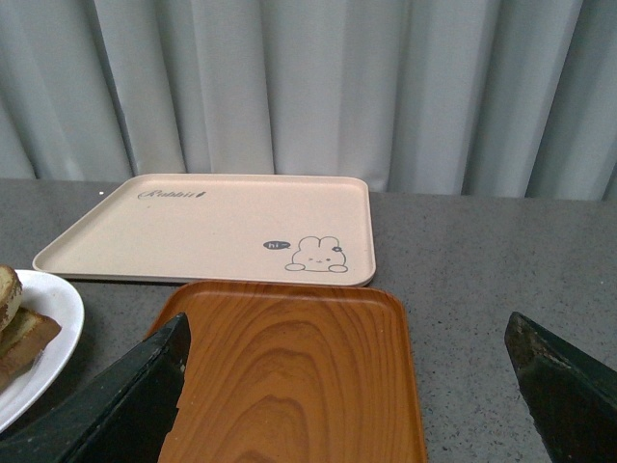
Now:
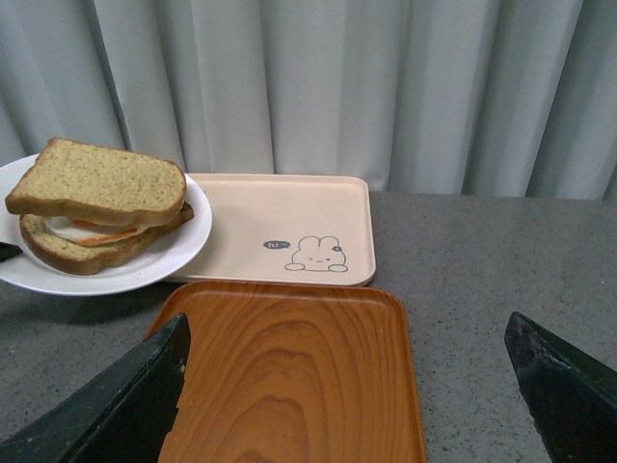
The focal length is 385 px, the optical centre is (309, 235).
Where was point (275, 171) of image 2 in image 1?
[275, 171]
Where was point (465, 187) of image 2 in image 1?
[464, 188]
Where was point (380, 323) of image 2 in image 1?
[380, 323]
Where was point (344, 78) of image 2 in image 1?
[344, 79]
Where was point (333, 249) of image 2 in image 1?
[333, 249]
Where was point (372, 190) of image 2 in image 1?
[372, 191]
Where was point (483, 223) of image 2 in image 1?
[483, 223]
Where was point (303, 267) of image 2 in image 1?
[303, 267]
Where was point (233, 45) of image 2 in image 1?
[234, 46]
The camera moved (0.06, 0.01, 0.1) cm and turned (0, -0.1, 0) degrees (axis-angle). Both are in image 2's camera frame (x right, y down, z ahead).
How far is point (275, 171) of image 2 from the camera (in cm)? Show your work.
In image 1: (275, 171)
Lens distortion: small
Corrected for the turn = (275, 171) rotated by (0, 0.1, 0) degrees = (276, 171)
Shift in x = 276 − 275 = 1 px, too small to triangulate
Estimated depth ≈ 62.7 cm
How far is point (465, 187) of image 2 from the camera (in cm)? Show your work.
In image 1: (464, 188)
Lens distortion: small
Corrected for the turn = (464, 188) rotated by (0, 0.1, 0) degrees = (465, 188)
Shift in y = 188 − 187 = 1 px, too small to triangulate
Estimated depth ≈ 63.4 cm
